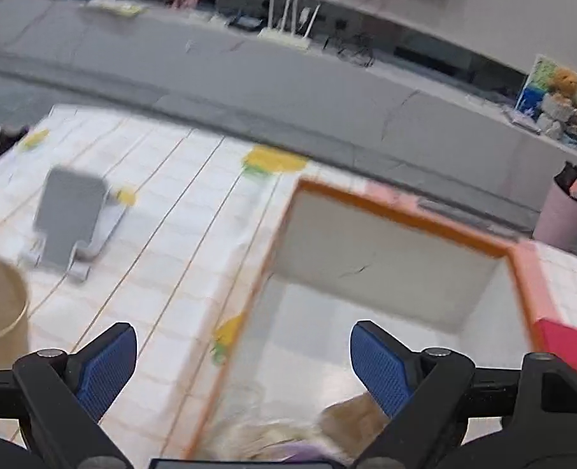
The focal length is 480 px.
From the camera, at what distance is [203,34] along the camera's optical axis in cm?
166.6

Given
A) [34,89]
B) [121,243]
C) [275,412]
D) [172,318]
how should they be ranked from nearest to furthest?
[275,412], [172,318], [121,243], [34,89]

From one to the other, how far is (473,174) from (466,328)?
1.505m

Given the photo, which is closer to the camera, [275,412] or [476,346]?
[275,412]

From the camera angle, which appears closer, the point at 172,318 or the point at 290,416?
the point at 290,416

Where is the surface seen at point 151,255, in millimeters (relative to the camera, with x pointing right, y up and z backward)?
(-130, -21, -445)

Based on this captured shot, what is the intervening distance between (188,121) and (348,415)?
1508 mm

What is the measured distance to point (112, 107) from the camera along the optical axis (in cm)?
159.9

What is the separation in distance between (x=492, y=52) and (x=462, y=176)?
55.1 centimetres

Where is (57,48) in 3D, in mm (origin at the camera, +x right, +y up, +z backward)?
(-976, 794, -1761)

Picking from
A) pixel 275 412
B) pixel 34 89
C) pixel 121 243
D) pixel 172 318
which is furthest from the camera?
pixel 34 89

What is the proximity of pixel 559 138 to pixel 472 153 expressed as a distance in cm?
42.9

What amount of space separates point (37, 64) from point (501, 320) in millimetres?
2056

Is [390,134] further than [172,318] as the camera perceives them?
Yes

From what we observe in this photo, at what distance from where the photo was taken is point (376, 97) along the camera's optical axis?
1707 millimetres

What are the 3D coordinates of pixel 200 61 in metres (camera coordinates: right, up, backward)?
(-0.331, 0.662, -1.724)

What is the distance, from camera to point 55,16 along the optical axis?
168.2 centimetres

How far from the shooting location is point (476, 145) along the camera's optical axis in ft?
5.697

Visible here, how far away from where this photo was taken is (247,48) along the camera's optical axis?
1675mm

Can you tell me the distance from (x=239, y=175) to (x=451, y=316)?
31.3cm

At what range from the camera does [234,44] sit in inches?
65.92

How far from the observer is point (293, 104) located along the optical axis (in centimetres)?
176.9

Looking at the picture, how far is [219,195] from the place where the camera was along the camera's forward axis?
1.826ft
